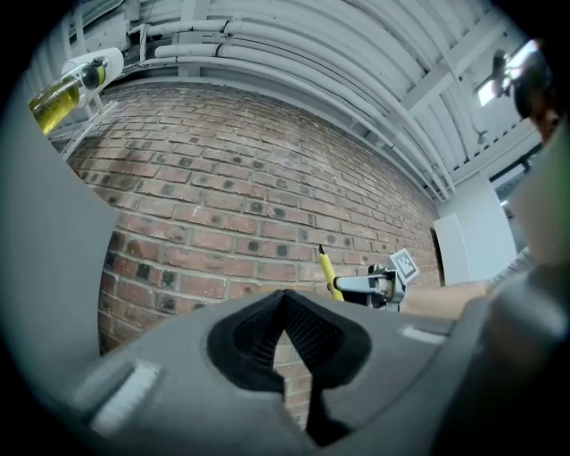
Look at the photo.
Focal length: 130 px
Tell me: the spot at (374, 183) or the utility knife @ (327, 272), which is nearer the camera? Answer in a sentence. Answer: Measured from the camera, the closer of the spot at (374, 183) and the utility knife @ (327, 272) is the utility knife @ (327, 272).
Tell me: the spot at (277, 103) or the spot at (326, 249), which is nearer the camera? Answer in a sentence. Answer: Measured from the camera, the closer of the spot at (277, 103) and the spot at (326, 249) is the spot at (326, 249).
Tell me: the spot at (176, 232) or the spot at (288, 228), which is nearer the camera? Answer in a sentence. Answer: Measured from the camera, the closer of the spot at (176, 232) and the spot at (288, 228) is the spot at (176, 232).
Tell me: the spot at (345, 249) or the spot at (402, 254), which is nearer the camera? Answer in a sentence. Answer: Measured from the camera, the closer of the spot at (345, 249) and the spot at (402, 254) is the spot at (402, 254).
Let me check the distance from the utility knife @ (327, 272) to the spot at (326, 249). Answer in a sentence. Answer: Measured in 3D, the distance from the utility knife @ (327, 272) to the spot at (326, 249) is 0.215 meters.
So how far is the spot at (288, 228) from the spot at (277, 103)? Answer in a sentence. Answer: In the real scene, the spot at (288, 228) and the spot at (277, 103) are separated by 0.913 meters, point to point.
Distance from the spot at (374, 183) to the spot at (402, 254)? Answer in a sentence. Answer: Measured in 3D, the distance from the spot at (402, 254) to the spot at (374, 183) is 0.725 meters.
